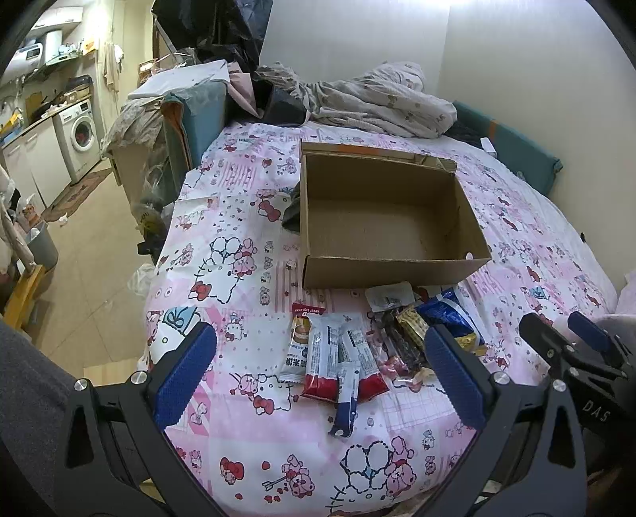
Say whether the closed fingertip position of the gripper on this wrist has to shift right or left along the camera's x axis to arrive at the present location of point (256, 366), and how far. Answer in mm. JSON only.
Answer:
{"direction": "left", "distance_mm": 74}

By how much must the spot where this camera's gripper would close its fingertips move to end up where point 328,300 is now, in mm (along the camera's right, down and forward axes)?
(13, 29, 210)

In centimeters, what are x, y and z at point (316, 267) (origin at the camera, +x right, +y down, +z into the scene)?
(-0.3, 1.5, 29.3)

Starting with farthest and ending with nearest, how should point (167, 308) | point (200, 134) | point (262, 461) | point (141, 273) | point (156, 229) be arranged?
point (141, 273)
point (156, 229)
point (200, 134)
point (167, 308)
point (262, 461)

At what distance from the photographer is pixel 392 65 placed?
111.4 centimetres

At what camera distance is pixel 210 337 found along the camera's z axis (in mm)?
103

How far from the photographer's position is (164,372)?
0.220ft

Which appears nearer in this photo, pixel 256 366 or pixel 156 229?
pixel 256 366

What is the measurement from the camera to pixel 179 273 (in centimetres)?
34.7

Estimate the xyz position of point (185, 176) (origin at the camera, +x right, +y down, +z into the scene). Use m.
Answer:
(-0.326, -0.191, 0.512)

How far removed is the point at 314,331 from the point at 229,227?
255mm

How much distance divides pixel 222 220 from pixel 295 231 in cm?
14.2

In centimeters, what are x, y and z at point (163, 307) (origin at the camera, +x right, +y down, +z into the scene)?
(-22.8, 7.6, 30.0)

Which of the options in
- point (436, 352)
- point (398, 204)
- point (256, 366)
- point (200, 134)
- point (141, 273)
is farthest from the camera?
point (141, 273)

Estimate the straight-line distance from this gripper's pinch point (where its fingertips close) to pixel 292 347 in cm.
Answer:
16.1

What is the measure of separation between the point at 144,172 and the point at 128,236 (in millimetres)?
641

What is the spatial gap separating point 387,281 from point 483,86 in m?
1.690

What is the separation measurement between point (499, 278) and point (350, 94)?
3.406 ft

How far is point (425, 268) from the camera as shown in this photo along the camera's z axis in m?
0.310

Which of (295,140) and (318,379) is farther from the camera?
(295,140)

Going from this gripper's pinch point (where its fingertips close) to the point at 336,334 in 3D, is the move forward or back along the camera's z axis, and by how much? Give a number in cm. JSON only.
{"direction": "forward", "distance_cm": 15.3}

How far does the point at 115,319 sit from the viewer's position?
0.705m

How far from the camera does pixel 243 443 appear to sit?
0.609 ft

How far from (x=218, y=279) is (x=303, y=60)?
1.604m

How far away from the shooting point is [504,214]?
57.9 cm

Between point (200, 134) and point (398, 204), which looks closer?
point (398, 204)

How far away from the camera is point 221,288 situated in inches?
12.81
